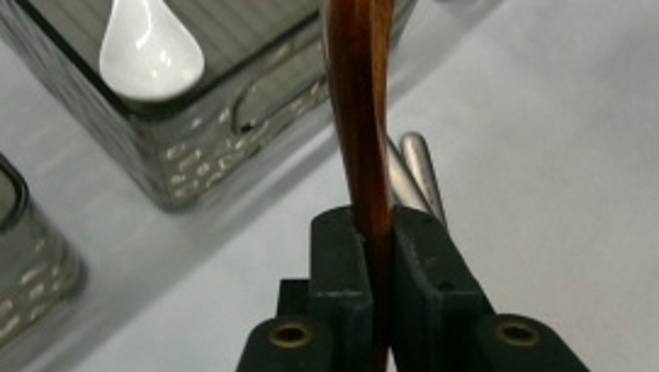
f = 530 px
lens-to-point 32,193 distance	21.4 cm
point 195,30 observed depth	25.7 cm
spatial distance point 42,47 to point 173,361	12.2 cm
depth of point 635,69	29.9 cm
